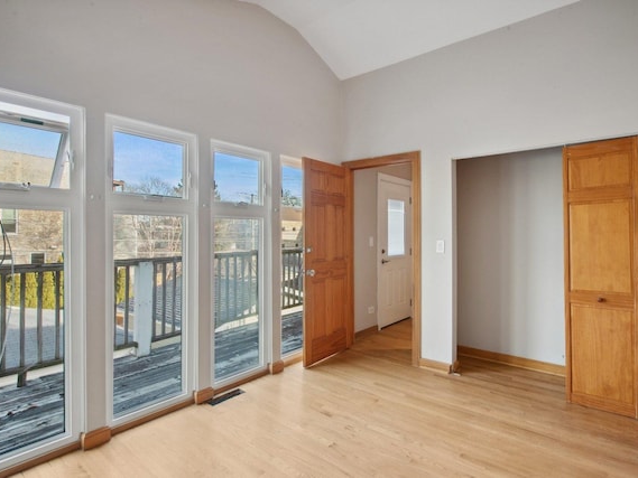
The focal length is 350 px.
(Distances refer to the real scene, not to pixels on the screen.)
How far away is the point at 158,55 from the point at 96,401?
95.0 inches

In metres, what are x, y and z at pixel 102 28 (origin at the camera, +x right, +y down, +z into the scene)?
(-1.39, -1.36, 2.29)

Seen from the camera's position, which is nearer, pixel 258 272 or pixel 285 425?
pixel 285 425

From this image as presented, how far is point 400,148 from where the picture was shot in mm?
3692

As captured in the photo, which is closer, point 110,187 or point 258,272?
point 110,187

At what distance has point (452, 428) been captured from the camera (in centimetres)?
241

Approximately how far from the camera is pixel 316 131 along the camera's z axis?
12.7 feet

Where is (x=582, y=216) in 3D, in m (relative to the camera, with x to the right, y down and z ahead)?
(2.09, -0.18, 2.70)

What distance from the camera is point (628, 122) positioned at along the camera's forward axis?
2.49 meters

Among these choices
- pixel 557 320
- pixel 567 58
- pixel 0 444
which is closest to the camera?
pixel 0 444

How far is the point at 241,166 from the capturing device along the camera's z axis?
10.6ft

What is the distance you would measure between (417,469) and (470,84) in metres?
3.17

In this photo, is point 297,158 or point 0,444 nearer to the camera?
point 0,444

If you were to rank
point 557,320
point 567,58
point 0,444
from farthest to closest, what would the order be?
1. point 557,320
2. point 567,58
3. point 0,444

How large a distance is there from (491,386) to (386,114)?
9.50 feet

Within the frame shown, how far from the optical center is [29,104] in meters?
2.06

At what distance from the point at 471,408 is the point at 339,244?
2.03 metres

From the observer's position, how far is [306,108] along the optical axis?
148 inches

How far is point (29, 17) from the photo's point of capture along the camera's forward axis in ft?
6.60

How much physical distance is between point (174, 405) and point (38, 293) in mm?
1230

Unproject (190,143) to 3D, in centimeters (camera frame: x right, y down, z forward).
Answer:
(-103, -76, 282)

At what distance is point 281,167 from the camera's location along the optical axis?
11.7 feet

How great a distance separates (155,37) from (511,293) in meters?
3.94
